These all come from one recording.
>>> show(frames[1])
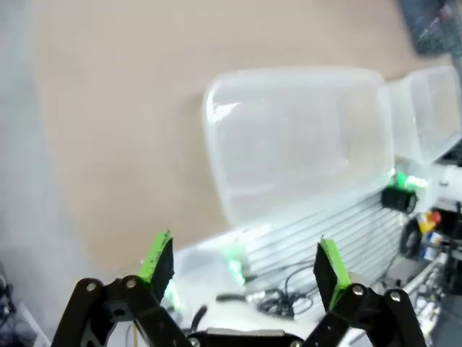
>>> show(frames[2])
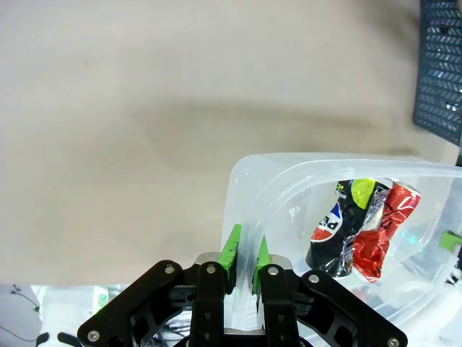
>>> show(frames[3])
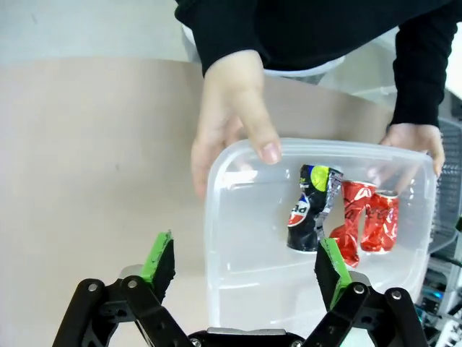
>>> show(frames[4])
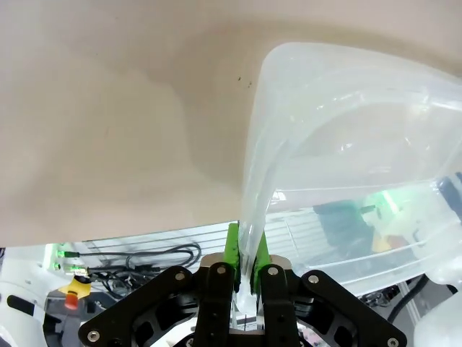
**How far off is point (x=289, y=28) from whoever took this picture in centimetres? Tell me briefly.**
The z-distance from the camera to point (x=289, y=28) is 14.5 centimeters.

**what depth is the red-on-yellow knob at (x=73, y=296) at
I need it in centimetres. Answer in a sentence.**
Measured from the camera, the red-on-yellow knob at (x=73, y=296) is 58.1 centimeters away.

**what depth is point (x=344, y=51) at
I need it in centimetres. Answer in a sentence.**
The estimated depth of point (x=344, y=51) from the camera is 15.9 centimeters.

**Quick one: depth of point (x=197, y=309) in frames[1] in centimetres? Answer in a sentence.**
The camera sees point (x=197, y=309) in frames[1] at a depth of 41.1 centimeters.

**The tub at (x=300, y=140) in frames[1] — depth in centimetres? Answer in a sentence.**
Looking through the camera, the tub at (x=300, y=140) in frames[1] is about 47.2 centimeters away.

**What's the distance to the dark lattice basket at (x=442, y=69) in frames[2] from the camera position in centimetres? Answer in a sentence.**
The depth of the dark lattice basket at (x=442, y=69) in frames[2] is 31.9 centimeters.

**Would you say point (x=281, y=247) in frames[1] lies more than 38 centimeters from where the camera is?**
yes

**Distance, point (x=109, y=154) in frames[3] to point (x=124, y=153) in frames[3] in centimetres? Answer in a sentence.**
Point (x=109, y=154) in frames[3] and point (x=124, y=153) in frames[3] sit about 2.4 centimeters from each other.

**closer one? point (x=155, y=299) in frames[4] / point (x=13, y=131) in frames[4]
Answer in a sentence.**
Checking point (x=155, y=299) in frames[4] against point (x=13, y=131) in frames[4], the one with less depth is point (x=155, y=299) in frames[4].

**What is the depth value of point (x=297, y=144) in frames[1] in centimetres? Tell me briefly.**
The scene depth at point (x=297, y=144) in frames[1] is 47.0 centimeters.

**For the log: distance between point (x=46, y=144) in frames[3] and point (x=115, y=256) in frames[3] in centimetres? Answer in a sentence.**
Point (x=115, y=256) in frames[3] lies at a distance from point (x=46, y=144) in frames[3] of about 20.7 centimeters.

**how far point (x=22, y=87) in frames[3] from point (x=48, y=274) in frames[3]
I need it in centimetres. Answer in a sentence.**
The 3D distance between point (x=22, y=87) in frames[3] and point (x=48, y=274) in frames[3] comes to 30.6 centimeters.

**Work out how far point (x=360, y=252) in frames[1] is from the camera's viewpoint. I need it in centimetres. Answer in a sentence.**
The distance from the camera to point (x=360, y=252) in frames[1] is 77.9 centimeters.

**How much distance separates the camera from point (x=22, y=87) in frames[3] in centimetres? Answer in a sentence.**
The z-distance from the camera to point (x=22, y=87) in frames[3] is 30.7 centimeters.

